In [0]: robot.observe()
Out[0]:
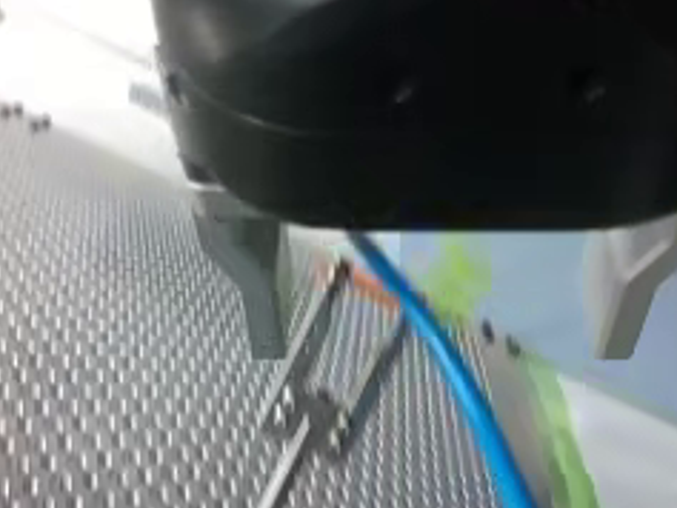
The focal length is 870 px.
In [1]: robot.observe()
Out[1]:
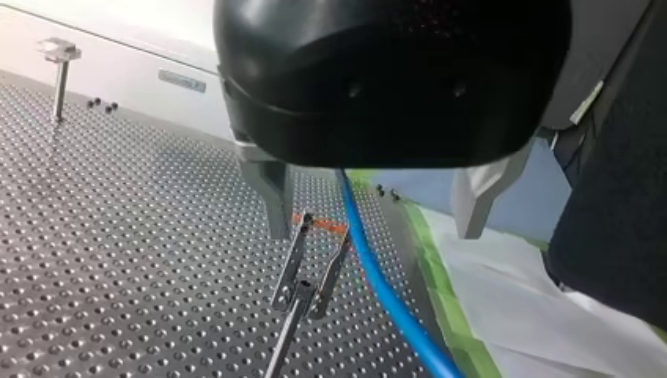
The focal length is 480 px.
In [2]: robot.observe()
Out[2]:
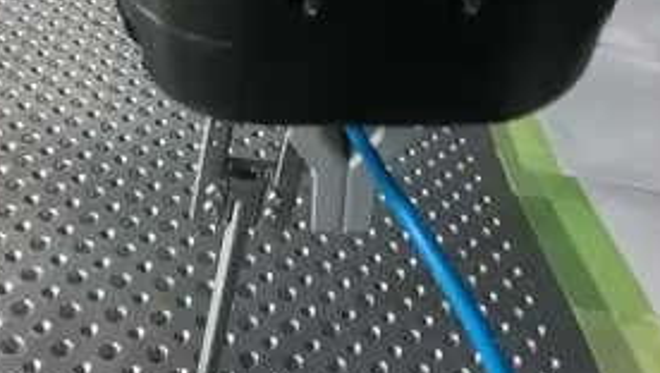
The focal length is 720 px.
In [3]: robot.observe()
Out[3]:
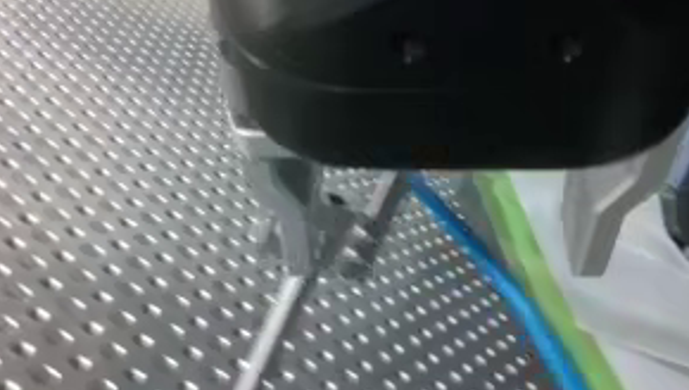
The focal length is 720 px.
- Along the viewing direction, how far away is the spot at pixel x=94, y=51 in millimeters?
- 520 millimeters
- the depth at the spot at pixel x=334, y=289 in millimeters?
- 385 millimeters
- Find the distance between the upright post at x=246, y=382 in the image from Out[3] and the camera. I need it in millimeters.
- 219 millimeters
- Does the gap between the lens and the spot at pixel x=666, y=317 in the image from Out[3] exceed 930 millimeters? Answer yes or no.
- no
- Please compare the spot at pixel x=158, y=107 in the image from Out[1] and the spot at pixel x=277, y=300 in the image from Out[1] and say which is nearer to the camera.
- the spot at pixel x=277, y=300 in the image from Out[1]
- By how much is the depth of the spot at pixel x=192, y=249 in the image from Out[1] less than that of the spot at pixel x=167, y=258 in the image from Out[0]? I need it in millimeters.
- 194 millimeters
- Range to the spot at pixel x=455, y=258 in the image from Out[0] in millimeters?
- 977 millimeters
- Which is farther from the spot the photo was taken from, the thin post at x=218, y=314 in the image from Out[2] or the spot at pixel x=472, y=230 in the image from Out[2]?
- the spot at pixel x=472, y=230 in the image from Out[2]
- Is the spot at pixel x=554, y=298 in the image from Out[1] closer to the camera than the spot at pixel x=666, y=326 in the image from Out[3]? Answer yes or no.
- no
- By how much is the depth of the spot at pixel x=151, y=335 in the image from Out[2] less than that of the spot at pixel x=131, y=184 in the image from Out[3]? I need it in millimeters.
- 74 millimeters
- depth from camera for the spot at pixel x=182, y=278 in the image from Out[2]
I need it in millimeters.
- 348 millimeters
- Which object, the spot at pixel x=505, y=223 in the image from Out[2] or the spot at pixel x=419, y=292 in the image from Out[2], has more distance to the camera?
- the spot at pixel x=505, y=223 in the image from Out[2]
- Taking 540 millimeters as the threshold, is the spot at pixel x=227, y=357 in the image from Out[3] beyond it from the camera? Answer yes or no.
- no
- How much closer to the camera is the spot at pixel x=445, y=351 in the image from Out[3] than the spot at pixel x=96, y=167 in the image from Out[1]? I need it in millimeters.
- 220 millimeters
